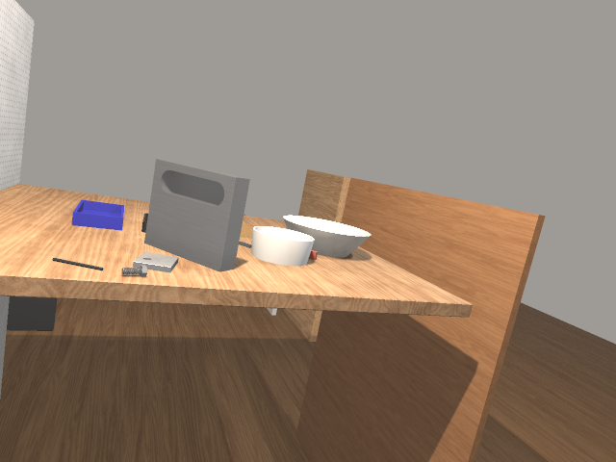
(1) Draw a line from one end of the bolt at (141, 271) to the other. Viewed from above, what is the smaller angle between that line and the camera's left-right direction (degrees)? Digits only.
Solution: 37
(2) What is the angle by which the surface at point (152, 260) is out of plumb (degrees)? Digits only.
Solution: 87
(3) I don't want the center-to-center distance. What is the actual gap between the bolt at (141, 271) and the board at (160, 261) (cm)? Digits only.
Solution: 3
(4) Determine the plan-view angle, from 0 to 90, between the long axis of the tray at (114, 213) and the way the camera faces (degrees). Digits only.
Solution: 26
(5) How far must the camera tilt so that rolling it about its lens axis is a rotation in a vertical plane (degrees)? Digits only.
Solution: 8
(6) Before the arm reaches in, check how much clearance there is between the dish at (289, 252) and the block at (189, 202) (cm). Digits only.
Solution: 11
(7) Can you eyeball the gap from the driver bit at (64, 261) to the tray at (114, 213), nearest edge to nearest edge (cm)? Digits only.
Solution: 25
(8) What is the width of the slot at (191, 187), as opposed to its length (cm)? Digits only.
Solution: 4
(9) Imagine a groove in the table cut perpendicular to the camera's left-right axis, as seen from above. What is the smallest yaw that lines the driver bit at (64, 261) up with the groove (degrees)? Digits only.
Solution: 90
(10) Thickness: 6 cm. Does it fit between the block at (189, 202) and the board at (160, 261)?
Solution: nope
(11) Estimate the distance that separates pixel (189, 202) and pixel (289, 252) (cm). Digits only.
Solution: 23
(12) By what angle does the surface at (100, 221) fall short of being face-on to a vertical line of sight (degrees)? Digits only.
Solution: 90
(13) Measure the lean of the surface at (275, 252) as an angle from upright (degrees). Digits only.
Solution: 7
